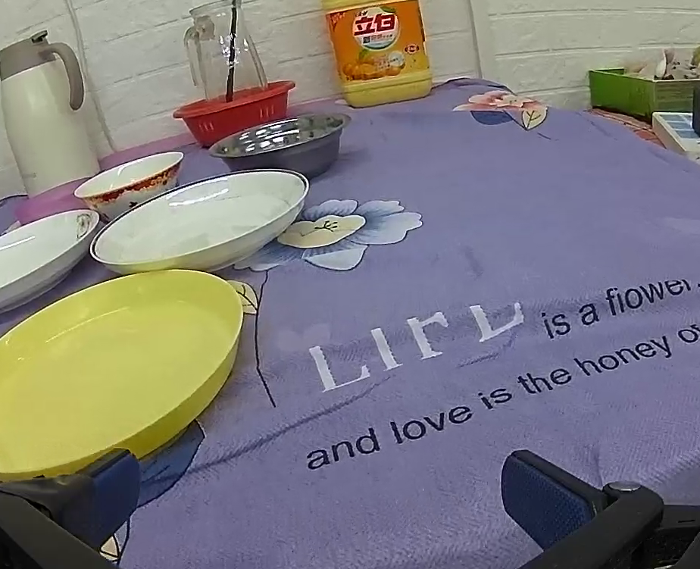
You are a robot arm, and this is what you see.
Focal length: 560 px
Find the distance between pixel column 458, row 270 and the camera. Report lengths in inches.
12.4

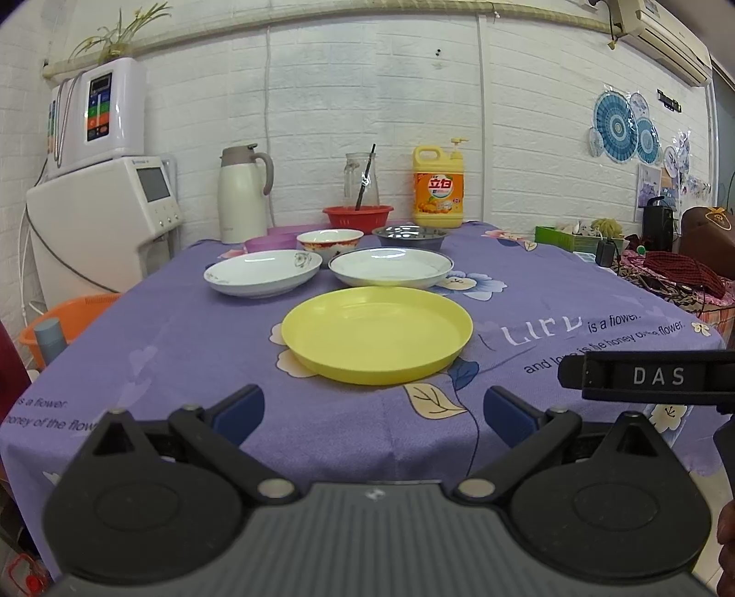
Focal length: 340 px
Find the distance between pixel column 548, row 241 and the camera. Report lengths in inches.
41.6

